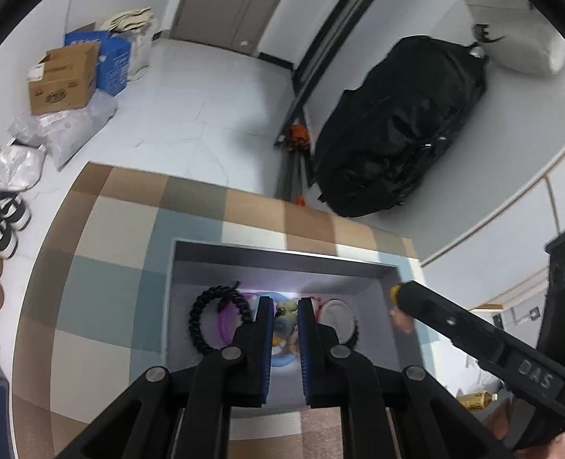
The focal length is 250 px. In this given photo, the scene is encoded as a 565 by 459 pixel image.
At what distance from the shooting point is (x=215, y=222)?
224 mm

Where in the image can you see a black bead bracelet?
(213,321)

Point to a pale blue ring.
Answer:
(281, 362)

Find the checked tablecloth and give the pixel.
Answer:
[117,229]

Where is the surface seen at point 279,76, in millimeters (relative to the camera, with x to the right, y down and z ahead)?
(-26, -1294, 1773)

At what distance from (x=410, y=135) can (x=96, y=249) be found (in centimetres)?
45.9

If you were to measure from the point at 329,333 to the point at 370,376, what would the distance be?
0.026m

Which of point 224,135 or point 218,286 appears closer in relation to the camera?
point 218,286

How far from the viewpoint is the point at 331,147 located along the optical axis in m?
0.518

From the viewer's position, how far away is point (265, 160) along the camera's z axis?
102.0 cm

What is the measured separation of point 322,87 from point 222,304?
1265 mm

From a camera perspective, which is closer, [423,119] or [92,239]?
[92,239]

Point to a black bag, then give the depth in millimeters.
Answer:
(399, 133), 369 millimeters

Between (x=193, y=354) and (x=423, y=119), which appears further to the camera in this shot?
(x=423, y=119)

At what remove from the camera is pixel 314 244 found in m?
0.261

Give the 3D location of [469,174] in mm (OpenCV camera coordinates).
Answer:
(345, -110, 349)

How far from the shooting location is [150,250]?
0.180 metres

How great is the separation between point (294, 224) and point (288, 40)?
7.492 ft

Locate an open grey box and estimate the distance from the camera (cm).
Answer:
[284,253], 15.8 cm

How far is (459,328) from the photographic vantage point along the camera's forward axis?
9.4 cm

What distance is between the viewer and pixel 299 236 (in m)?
0.259

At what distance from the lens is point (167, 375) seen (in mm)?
63
